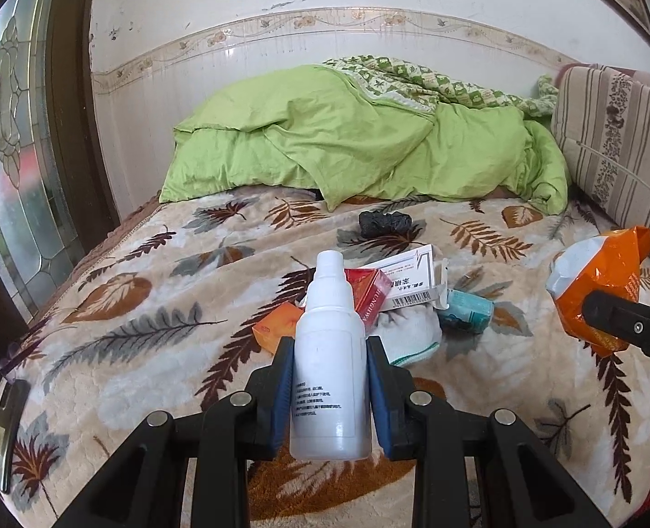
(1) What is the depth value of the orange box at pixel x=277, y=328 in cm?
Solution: 24.5 centimeters
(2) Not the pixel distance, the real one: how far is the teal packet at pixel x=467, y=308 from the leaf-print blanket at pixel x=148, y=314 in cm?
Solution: 33.7 centimeters
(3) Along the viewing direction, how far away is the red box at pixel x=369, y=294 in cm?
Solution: 22.6 centimeters
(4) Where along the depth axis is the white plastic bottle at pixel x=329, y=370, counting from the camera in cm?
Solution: 9.4 centimeters
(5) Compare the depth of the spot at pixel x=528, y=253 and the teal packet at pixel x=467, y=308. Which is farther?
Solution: the spot at pixel x=528, y=253
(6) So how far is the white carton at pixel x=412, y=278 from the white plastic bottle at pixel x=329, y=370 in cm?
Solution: 15.9 centimeters
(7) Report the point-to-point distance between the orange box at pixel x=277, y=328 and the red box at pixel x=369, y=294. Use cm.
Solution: 8.7 centimeters
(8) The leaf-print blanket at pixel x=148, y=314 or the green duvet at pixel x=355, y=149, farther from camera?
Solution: the green duvet
